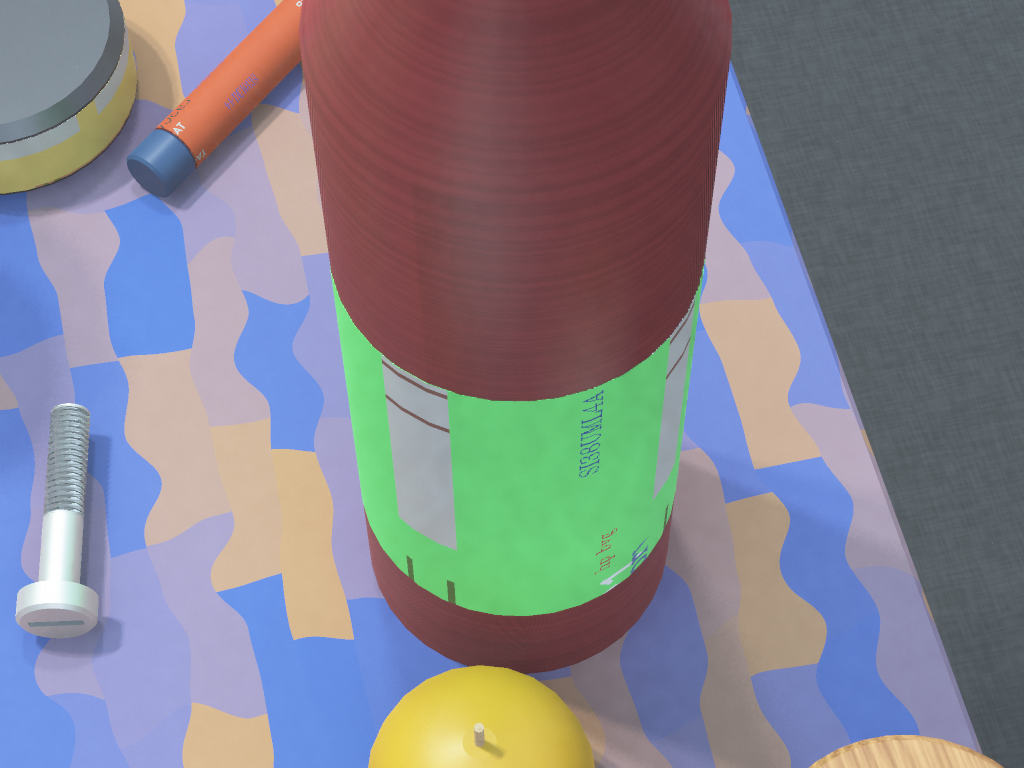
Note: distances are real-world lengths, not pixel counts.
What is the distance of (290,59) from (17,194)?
0.099 metres

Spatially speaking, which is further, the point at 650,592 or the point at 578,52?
the point at 650,592

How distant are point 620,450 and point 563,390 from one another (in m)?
0.042

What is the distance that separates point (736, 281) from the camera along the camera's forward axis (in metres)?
0.687

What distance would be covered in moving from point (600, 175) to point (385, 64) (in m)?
0.046

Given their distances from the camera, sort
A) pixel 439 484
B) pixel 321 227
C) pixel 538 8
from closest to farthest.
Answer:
pixel 538 8 < pixel 439 484 < pixel 321 227

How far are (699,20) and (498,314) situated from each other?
75mm

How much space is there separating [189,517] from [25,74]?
154mm

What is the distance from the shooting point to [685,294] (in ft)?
1.602

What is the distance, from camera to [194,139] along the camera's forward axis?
0.697m

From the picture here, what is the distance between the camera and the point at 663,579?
0.635m

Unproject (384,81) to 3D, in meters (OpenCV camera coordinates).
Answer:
(-0.024, -0.058, 0.416)

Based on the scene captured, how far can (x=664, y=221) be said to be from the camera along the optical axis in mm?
447

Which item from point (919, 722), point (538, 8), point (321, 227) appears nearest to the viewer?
point (538, 8)

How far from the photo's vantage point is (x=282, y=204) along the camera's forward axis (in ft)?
2.307

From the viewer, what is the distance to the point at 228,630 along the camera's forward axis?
0.627 meters

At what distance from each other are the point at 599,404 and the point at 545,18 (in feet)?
0.394

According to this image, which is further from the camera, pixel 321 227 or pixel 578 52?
pixel 321 227

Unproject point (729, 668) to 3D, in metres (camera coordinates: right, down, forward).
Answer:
(0.062, 0.081, 0.620)

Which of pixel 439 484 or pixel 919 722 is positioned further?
pixel 919 722

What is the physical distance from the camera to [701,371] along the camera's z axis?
67.0cm

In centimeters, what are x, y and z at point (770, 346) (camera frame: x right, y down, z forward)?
(8.0, -1.2, 67.5)

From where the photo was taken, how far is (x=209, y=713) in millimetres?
614
